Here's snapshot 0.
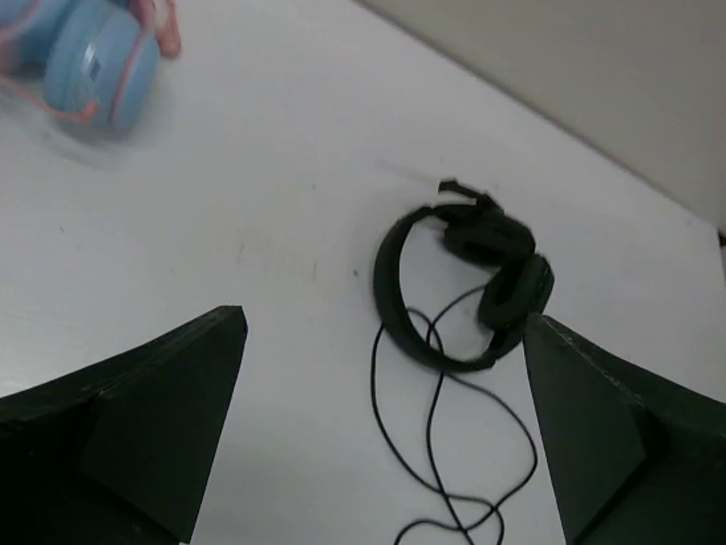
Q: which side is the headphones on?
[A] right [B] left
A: A
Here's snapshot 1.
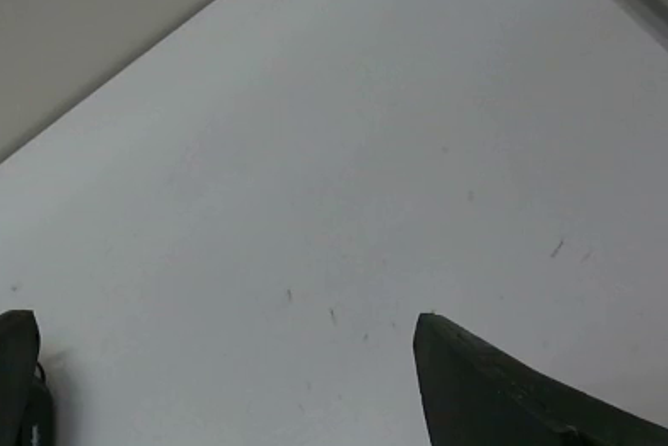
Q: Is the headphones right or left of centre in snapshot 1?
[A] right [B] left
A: B
